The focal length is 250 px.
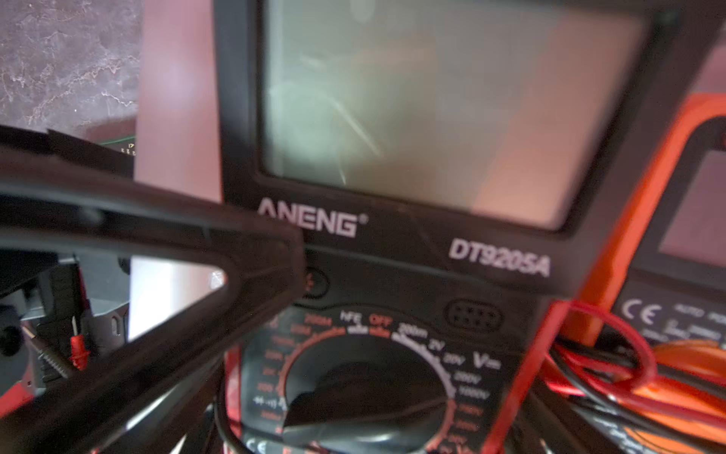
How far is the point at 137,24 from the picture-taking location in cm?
19.5

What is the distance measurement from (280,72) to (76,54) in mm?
300

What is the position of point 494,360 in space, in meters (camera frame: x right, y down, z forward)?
(0.034, 0.032, 0.063)

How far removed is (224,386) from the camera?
3.03 inches

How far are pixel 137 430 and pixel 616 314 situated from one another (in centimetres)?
14.4

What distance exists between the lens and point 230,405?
0.252ft

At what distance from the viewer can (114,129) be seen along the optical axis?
217 millimetres

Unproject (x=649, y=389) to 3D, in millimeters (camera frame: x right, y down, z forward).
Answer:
(99, 53, 86)

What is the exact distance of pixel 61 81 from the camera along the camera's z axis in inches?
8.96

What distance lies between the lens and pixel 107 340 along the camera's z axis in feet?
0.671

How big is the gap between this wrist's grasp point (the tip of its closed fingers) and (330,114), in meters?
0.083

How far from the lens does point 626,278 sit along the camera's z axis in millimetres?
85

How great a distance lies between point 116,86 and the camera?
0.687ft

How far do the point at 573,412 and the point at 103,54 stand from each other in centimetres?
34.7

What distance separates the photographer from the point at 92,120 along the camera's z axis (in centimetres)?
22.3

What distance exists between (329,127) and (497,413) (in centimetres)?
7.9

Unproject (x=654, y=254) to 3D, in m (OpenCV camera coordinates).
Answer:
(0.095, 0.010, 0.082)

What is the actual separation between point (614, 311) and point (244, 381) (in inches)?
4.83

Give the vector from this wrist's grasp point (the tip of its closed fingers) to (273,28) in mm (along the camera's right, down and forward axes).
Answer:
(-17, -86, -45)

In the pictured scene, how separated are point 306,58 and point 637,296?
0.121 meters
